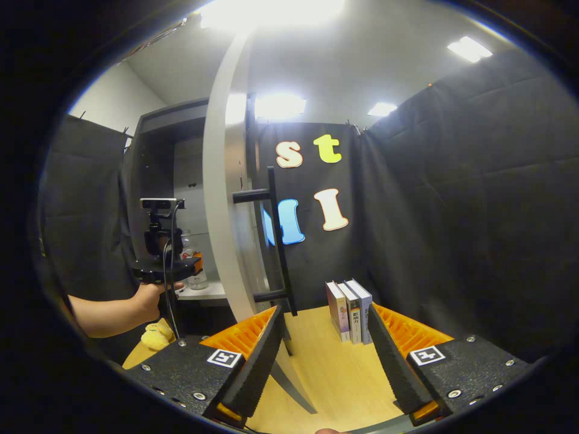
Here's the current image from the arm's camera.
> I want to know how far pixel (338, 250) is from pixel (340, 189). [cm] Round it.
45
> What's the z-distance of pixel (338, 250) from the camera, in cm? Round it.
109
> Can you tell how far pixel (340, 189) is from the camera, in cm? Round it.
122
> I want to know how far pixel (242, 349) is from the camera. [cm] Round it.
8
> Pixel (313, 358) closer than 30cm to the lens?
no
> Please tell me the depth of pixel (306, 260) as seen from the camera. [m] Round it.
1.04
